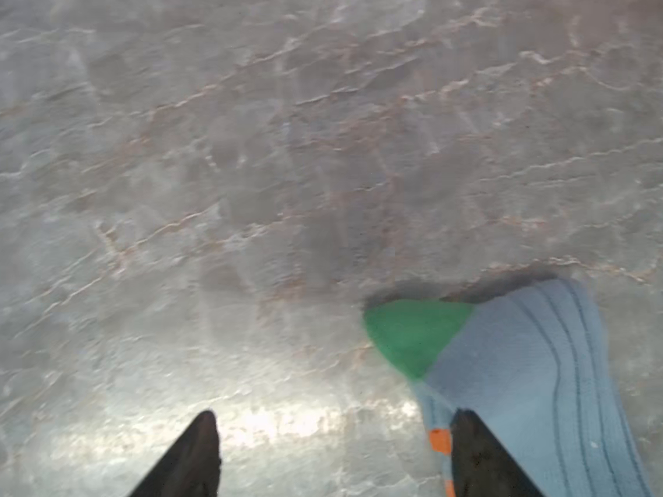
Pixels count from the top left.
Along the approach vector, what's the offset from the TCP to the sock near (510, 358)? About 4.9 cm.
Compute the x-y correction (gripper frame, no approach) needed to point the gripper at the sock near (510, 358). Right: 6.7 cm; down: 2.5 cm.
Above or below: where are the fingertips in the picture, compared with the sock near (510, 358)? Below.
